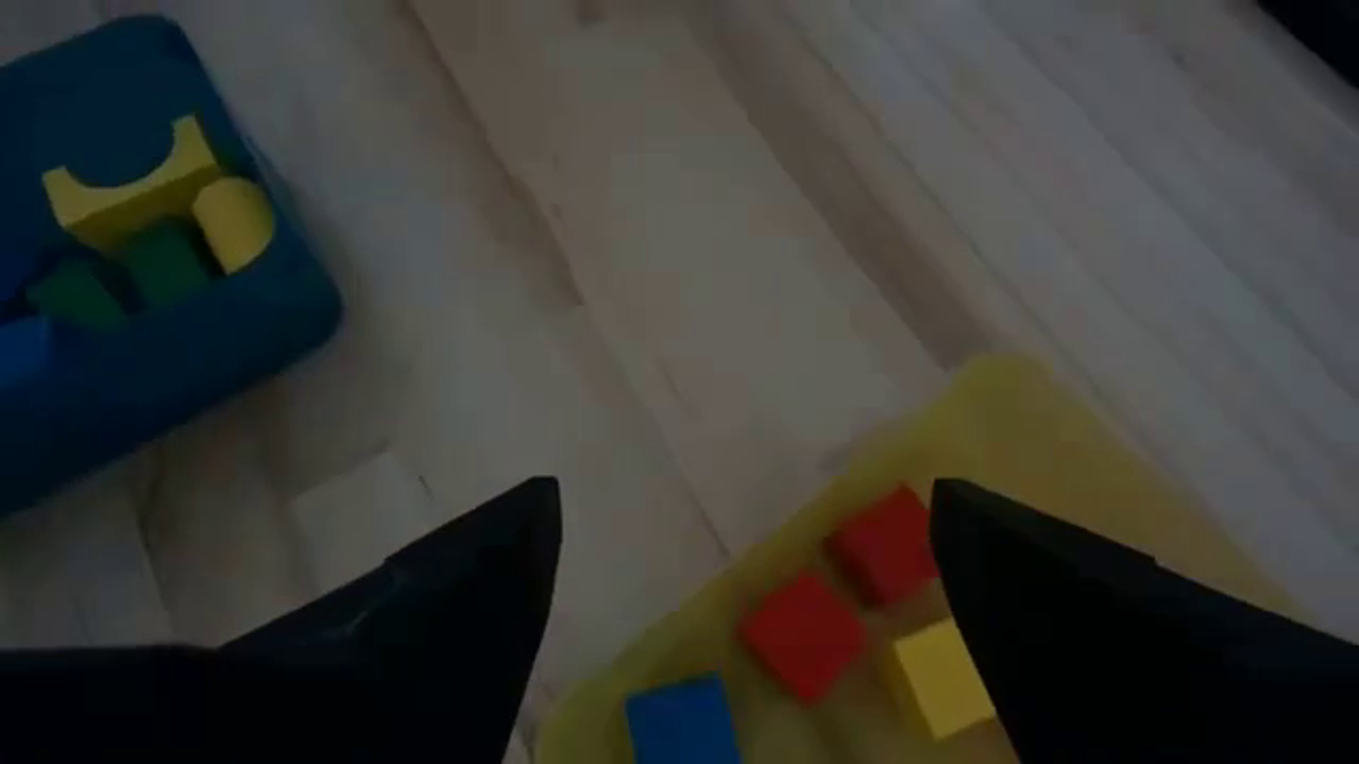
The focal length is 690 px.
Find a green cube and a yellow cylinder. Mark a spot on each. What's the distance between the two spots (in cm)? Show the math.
Green cube: at (162, 264), depth ≈ 26.9 cm
Yellow cylinder: at (234, 211), depth ≈ 26.2 cm
Offset in the image plane ≈ 3.8 cm
Depth offset = 26.9 − 26.2 = 0.7 cm
Straight-line distance = √(offset in the image plane² + depth offset²) = √(3.8² + 0.7²) = 3.9 cm
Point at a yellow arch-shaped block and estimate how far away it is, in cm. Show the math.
Location: (100, 213)
Edges: (59, 219), (214, 157)
Span in pixels = √((214 − 59)² + (219 − 157)²) = 167 px
True span ≈ 6.0 cm
Distance from the camera = focal length × true span ÷ span in pixels = 690 × 6.0 ÷ 167 = 24.8 cm
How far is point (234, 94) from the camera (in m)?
0.324
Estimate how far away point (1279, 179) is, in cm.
32.1
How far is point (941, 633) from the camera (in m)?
0.216
